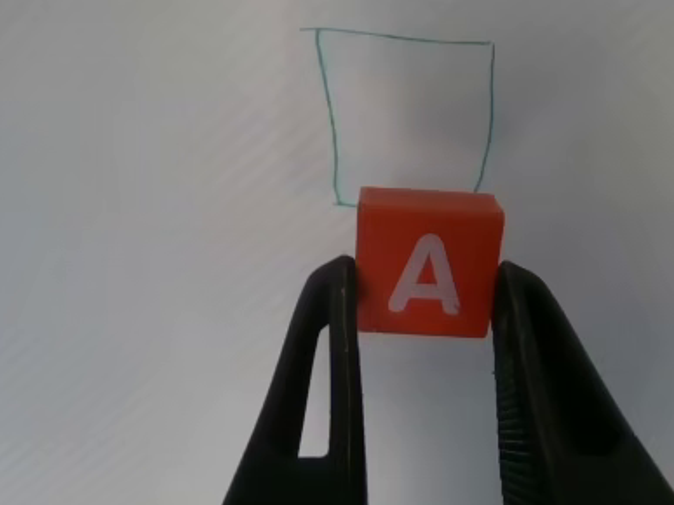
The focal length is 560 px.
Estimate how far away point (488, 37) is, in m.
0.151
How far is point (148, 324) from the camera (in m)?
0.187
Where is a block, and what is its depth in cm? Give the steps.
Location: (427, 230)
Opposite edges: (424, 332), (432, 190)
Apparent span = √((432 - 424)² + (332 - 190)²) = 142 px
True span ≈ 3.0 cm
Distance from the camera = focal length · true span / apparent span = 560 · 3.0 / 142 = 11.8 cm
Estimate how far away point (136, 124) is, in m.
0.162
